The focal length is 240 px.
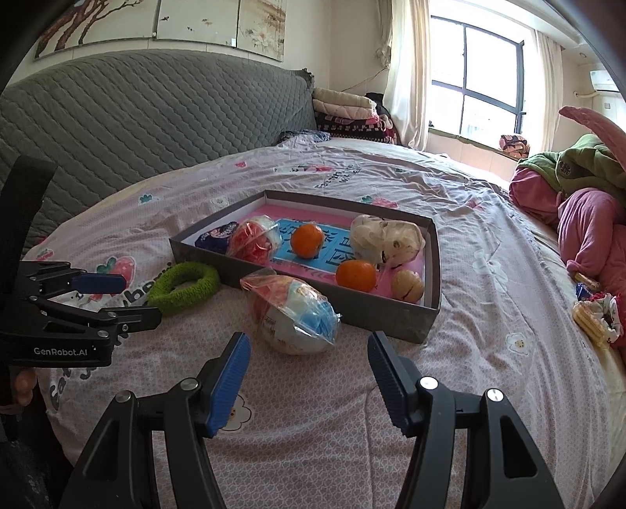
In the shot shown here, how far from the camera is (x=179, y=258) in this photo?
0.867 ft

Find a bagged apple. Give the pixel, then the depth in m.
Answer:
(297, 313), 0.149 m

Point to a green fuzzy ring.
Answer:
(184, 283)

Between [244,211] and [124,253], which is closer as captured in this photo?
[124,253]

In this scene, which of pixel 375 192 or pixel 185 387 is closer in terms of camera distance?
pixel 185 387

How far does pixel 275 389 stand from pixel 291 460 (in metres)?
0.05

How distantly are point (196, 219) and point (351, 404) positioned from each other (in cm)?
37.6

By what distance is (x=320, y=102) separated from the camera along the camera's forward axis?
1.58 m

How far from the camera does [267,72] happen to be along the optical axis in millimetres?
1048

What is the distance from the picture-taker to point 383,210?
362mm

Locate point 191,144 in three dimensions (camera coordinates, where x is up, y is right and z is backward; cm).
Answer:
(51.8, -47.8, -77.6)

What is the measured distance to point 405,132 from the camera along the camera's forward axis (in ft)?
6.74

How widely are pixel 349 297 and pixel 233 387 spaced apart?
0.399ft

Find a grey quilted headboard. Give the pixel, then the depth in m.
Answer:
[137,125], 0.535 m

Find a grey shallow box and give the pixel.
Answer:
(430, 270)

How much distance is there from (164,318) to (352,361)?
0.17 meters

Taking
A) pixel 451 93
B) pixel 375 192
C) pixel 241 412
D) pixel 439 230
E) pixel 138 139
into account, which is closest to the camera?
pixel 241 412

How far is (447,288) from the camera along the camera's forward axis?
0.24m

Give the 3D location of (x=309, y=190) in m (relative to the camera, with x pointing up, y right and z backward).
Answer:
(0.182, -0.002, -0.504)

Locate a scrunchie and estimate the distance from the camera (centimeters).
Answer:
(184,304), 19.0 centimeters

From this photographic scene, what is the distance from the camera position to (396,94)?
6.247 ft

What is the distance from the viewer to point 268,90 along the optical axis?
1.09 meters
